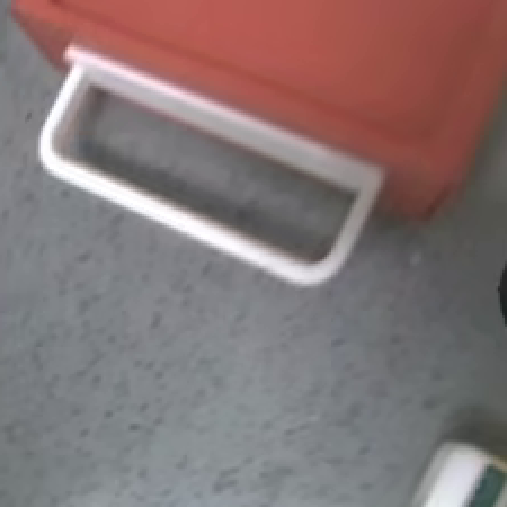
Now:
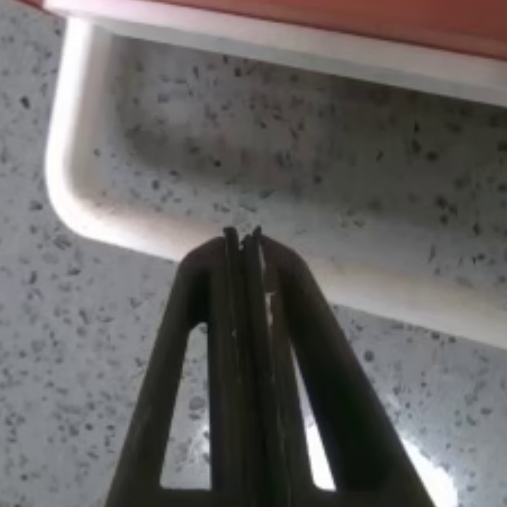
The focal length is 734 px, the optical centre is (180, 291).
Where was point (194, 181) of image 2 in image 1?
[114, 177]
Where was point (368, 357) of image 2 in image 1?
[187, 290]
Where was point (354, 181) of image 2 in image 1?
[199, 193]
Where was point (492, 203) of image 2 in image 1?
[265, 217]
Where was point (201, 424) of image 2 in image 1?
[84, 317]
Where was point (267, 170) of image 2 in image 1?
[154, 179]
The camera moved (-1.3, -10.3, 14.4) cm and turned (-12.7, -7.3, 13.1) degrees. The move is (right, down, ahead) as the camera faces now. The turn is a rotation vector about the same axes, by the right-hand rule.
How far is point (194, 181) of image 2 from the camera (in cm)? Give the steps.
Match in image 1: (114, 177)
Lens distortion: small
Without the rotation = (114, 177) rotated by (12.7, 7.3, -13.1) degrees = (161, 12)
Shift in y = 12 - 181 = -169 px
Pixels from centre = 12 - 291 = -279 px
Depth = (focal length · move down - pixels from centre · move ahead) / shift = (734 · (-10.3) - (-279) · 14.4) / (-169) = (-7560.2 - (-4017.6)) / (-169) = -3542.6 / (-169) = 21.0 cm
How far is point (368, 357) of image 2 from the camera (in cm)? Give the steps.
Match in image 1: (187, 290)
Lens distortion: small
Without the rotation = (187, 290) rotated by (12.7, 7.3, -13.1) degrees = (263, 112)
Shift in y = 112 - 357 = -245 px
Pixels from centre = 112 - 291 = -179 px
Depth = (focal length · move down - pixels from centre · move ahead) / shift = (734 · (-10.3) - (-179) · 14.4) / (-245) = (-7560.2 - (-2577.6)) / (-245) = -4982.6 / (-245) = 20.3 cm
